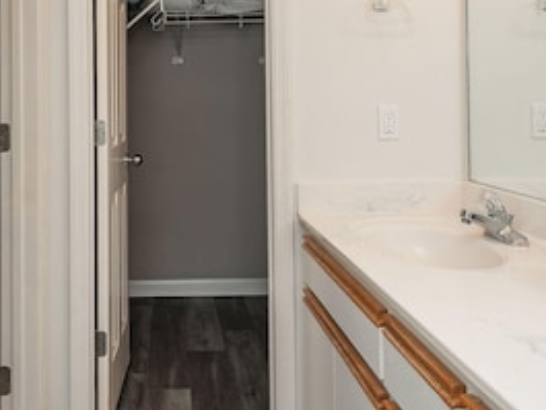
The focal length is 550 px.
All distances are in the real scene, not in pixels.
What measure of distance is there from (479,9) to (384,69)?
37cm

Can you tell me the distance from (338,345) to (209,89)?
7.44ft

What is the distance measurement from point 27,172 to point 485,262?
139 centimetres

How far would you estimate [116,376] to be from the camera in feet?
7.29

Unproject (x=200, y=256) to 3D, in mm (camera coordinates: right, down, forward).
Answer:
(-484, 313, 3616)

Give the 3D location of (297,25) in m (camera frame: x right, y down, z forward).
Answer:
(0.08, -0.62, 1.82)

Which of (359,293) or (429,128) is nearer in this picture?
(359,293)

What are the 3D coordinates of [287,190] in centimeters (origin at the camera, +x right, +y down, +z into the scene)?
(4, -6, 191)

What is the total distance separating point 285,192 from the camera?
1.91 meters

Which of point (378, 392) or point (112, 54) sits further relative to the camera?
point (112, 54)

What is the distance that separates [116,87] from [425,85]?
45.6 inches

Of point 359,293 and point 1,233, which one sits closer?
point 359,293

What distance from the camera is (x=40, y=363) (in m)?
1.82

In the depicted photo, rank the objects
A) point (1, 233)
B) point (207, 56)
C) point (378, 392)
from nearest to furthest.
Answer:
point (378, 392) → point (1, 233) → point (207, 56)

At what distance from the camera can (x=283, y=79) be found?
1.84 m

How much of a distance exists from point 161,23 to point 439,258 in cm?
219

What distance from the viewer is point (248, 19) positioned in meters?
3.28

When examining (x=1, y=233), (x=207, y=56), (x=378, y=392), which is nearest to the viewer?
(x=378, y=392)

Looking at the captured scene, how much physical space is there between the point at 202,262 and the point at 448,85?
2.16 metres

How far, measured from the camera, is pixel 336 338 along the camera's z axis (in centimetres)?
156

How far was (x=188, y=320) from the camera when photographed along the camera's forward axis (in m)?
3.25

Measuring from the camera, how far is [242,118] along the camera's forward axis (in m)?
3.49

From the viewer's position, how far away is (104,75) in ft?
6.05
